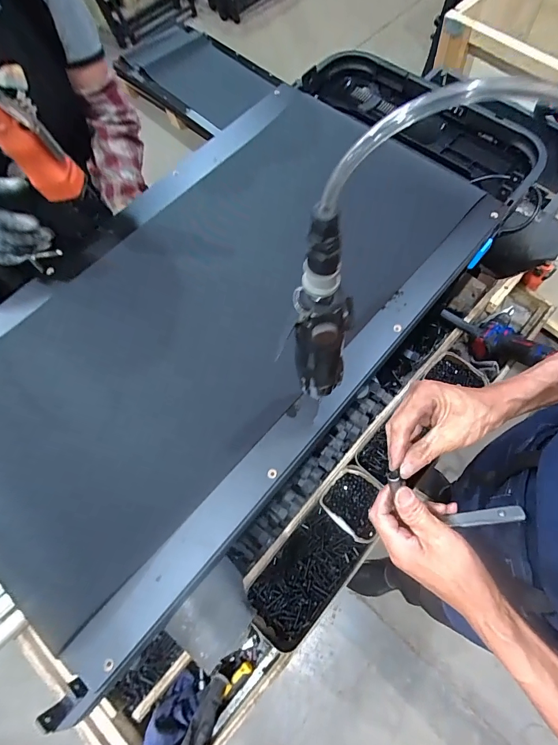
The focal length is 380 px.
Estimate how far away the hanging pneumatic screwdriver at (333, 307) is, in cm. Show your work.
Opposite edges: (323, 218), (323, 396)
Real size across the line of sight ≈ 14.8 cm
Size in pixels = 396 - 218 = 178 px
Depth = focal length · real size / size in pixels = 380 · 14.8 / 178 = 31.6 cm
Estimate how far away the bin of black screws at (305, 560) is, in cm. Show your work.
Opposite edges: (377, 485), (260, 632)
Real size across the line of sight ≈ 34.9 cm
Size in pixels = √((377 - 260)² + (632 - 485)²) = 188 px
Depth = focal length · real size / size in pixels = 380 · 34.9 / 188 = 70.5 cm
